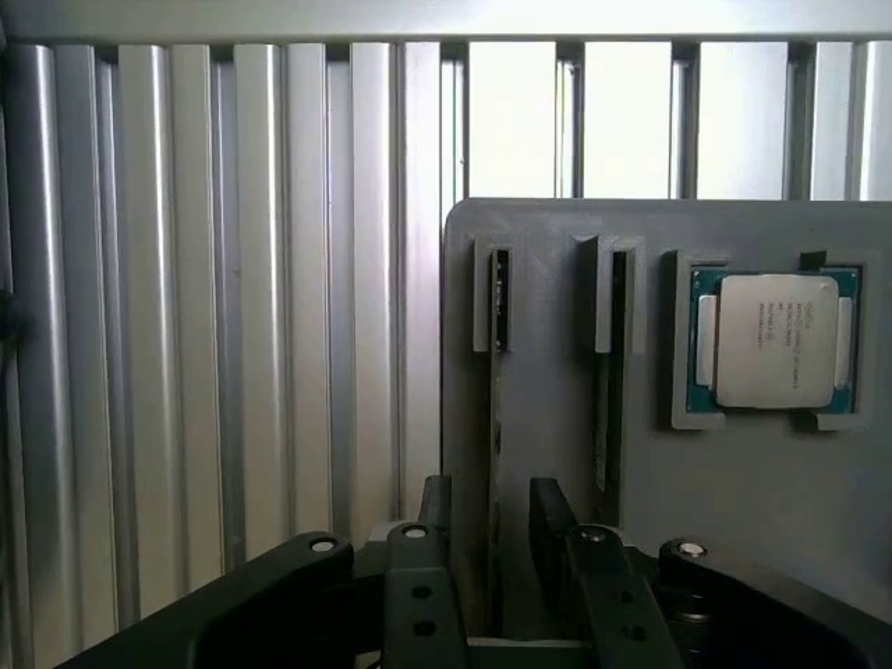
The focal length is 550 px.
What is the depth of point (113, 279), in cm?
19.5
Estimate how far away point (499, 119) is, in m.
0.189
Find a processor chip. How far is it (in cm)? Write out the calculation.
Position in the image: (775, 351)
Edges: (774, 407), (779, 275)
Size in pixels = √((779 - 774)² + (407 - 275)²) = 132 px
True size ≈ 4.2 cm
Distance = focal length × true size / size in pixels = 550 × 4.2 / 132 = 17.5 cm
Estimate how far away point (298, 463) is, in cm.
19.7
